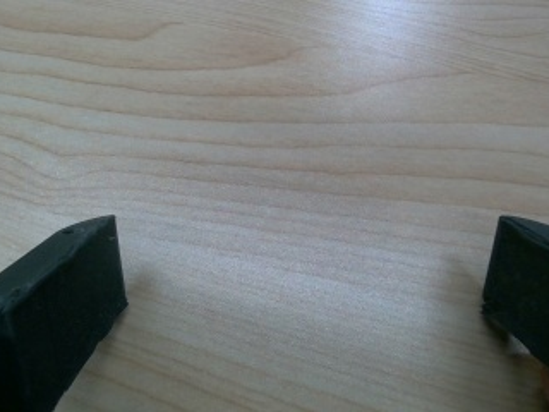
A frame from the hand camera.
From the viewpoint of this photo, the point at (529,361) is 9.3 centimeters away.
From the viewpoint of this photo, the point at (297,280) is 10.1 centimeters away.
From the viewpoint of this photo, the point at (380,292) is 10.0 centimeters away.
